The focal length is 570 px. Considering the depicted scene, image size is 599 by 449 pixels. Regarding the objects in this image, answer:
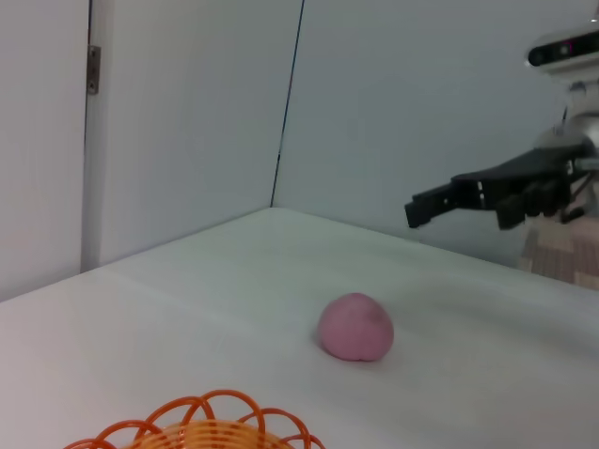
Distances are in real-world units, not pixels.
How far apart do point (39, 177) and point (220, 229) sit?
0.320 m

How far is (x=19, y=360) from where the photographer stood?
43.4 centimetres

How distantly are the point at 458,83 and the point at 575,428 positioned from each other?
53.3 cm

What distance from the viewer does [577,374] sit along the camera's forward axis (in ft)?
1.806

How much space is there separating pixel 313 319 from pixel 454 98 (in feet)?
1.466

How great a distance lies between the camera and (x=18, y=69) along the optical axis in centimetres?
47.7

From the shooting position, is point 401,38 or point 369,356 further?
point 401,38

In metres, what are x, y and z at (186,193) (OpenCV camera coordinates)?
(-0.146, -0.041, 0.740)

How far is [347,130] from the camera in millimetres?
917

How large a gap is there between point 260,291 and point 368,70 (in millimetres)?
430

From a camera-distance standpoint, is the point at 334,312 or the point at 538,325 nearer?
the point at 334,312

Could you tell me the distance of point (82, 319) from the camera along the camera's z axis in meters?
0.508

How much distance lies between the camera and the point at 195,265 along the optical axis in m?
0.669

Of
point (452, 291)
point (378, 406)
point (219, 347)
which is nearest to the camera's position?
point (378, 406)

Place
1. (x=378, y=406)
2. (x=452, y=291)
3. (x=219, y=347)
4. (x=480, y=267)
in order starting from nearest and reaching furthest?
(x=378, y=406)
(x=219, y=347)
(x=452, y=291)
(x=480, y=267)

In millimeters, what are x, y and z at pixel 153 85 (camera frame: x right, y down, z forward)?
(-159, -153, 628)

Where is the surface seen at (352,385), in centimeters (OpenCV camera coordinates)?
(4.3, 13.2, 47.0)

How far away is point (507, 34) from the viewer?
0.808 metres

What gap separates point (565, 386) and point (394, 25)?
561 mm

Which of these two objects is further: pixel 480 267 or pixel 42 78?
pixel 480 267

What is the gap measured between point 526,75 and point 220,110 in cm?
42.6

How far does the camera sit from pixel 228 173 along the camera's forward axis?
82.3 centimetres

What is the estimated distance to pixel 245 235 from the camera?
80.8 centimetres
